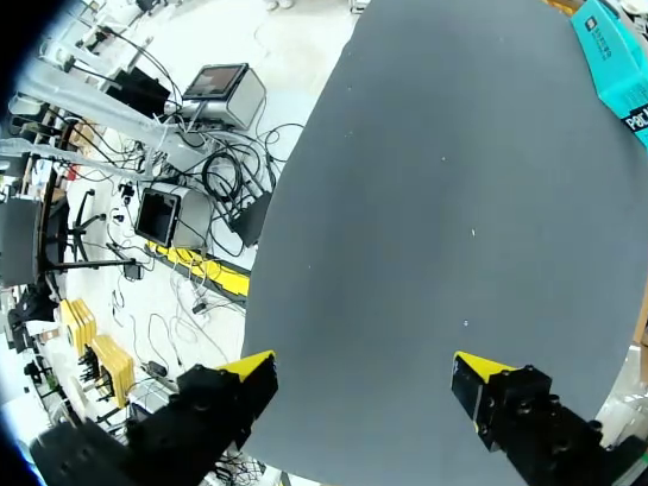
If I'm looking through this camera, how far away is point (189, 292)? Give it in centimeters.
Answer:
Maybe 116.7 centimeters.
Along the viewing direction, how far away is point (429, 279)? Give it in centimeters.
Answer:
About 25.0 centimeters from the camera.
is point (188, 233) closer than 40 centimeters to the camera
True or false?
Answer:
false
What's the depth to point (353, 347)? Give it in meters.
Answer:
Around 0.264 meters.
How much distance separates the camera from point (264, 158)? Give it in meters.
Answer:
0.986 meters from the camera.
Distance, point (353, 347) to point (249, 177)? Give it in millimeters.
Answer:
Estimated: 899 millimeters.
